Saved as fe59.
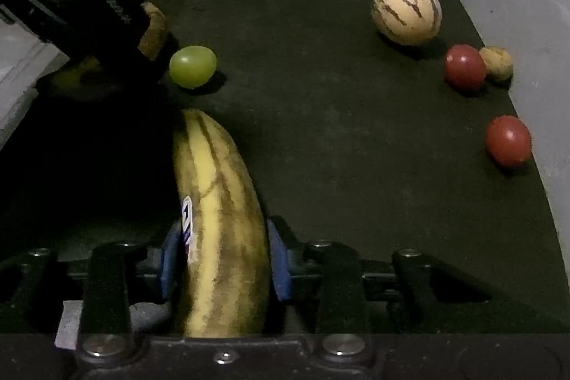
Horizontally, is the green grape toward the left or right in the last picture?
left

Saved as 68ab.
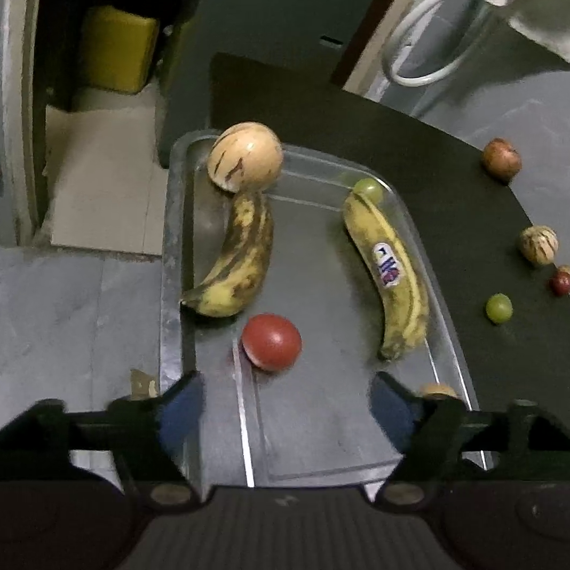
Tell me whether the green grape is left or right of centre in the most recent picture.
right

